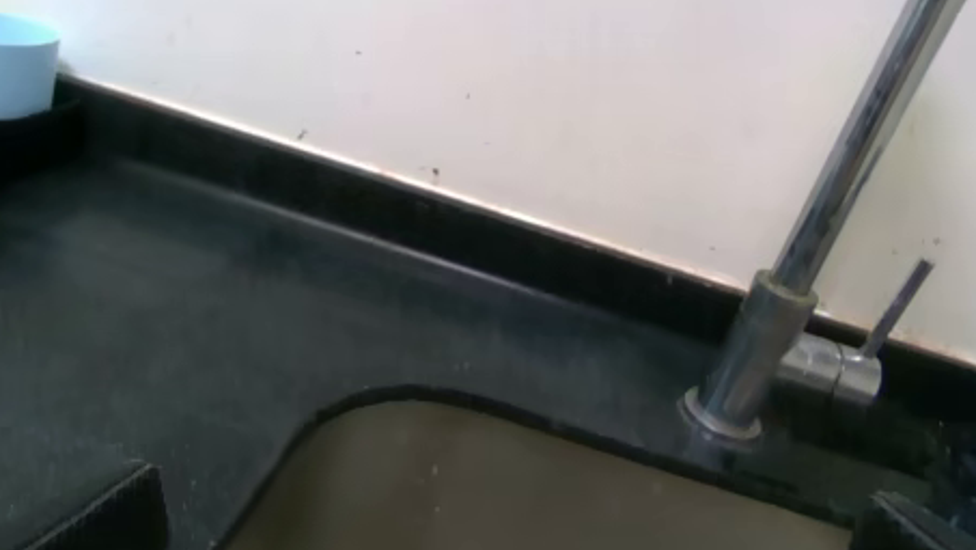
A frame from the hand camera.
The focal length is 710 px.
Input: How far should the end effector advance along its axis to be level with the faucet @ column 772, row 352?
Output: around 273 mm
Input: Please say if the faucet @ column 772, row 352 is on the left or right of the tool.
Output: right
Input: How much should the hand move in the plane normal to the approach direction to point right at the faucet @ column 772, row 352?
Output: 149 mm right / 161 mm down
